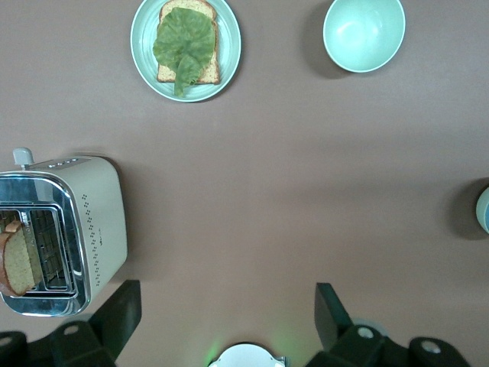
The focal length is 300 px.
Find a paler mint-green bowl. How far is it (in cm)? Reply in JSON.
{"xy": [362, 30], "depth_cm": 52.7}
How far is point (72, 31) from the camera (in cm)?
54.9
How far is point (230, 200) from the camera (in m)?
0.63
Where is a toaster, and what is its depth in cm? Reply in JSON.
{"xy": [65, 199], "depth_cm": 44.6}
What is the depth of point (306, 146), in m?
0.59
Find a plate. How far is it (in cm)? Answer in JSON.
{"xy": [145, 23], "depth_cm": 53.3}
